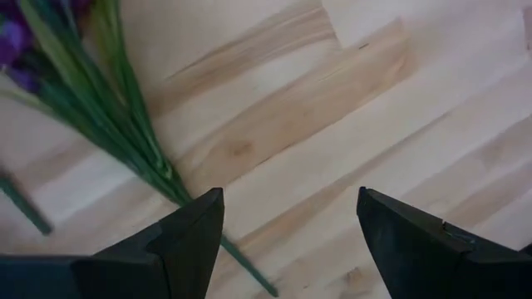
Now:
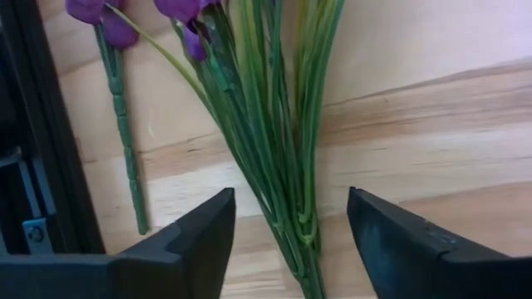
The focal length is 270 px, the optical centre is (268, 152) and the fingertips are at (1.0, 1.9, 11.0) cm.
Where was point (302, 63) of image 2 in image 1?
[117, 71]
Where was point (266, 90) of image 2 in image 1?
[98, 95]
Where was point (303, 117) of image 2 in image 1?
[132, 105]
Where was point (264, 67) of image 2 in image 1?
[90, 82]
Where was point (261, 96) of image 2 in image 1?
[97, 101]
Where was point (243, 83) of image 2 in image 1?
[78, 96]
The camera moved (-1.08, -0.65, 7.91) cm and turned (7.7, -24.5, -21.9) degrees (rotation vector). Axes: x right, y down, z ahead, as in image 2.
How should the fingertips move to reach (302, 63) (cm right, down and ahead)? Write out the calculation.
Same point in image 1: (117, 71)
Lens distortion: small
Corrected for the turn = (117, 71) rotated by (-7.7, 24.5, 21.9) degrees = (274, 92)
Shift in y = 92 − 63 = 29 px
Pixels from centre = 92 − 152 = -60 px
Depth = (focal length × move down − pixels from centre × move ahead) / shift = (270 × (-0.65) − (-60) × 7.91) / 29 = (-175.5 − (-474.6)) / 29 = 299.1 / 29 = 10.3 cm
Right of the camera = (x − centre x) × depth / focal length = (302 − 268) × 10.3 / 270 = 1.3 cm
Down from the camera = (y − centre y) × depth / focal length = (63 − 152) × 10.3 / 270 = -3.4 cm
Offset = (right, down, depth) − fingertips = (1.3, -3.4, 10.3) − (1.0, 1.9, 11.0) = (0.3, -5.3, -0.7) cm
If I closed now, would that point be between the fingertips? no
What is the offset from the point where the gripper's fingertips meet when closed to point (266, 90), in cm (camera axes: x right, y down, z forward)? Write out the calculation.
Same point in image 1: (98, 95)
Lens distortion: small, but there's too little parallax to triangulate reliably
Estimated depth ≈ 10.4 cm
Right of the camera = (x − centre x) × depth / focal length = (266 − 268) × 10.4 / 270 = -0.1 cm
Down from the camera = (y − centre y) × depth / focal length = (90 − 152) × 10.4 / 270 = -2.4 cm
Offset = (right, down, depth) − fingertips = (-0.1, -2.4, 10.4) − (1.0, 1.9, 11.0) = (-1.1, -4.3, -0.6) cm
If I closed now, would that point be between the fingertips? no
